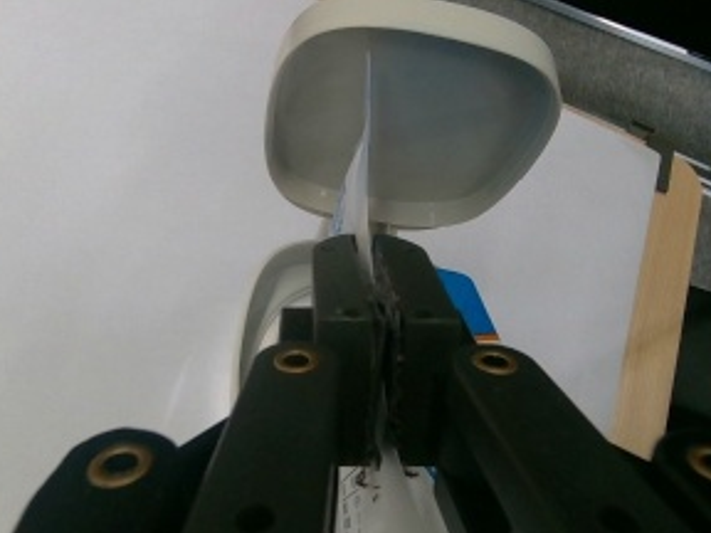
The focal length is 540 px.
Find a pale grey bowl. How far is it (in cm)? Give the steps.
Position in the image: (411, 114)
Edge pixels: (270, 89), (549, 137)
Apparent size = sqrt((549 - 270)**2 + (137 - 89)**2) = 283 px
Physical size ~ 7.4 cm
Distance from the camera = focal length * physical size / apparent size = 540 * 7.4 / 283 = 14.1 cm
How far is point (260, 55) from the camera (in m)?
0.341
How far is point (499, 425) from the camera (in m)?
0.065
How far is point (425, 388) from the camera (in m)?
0.086
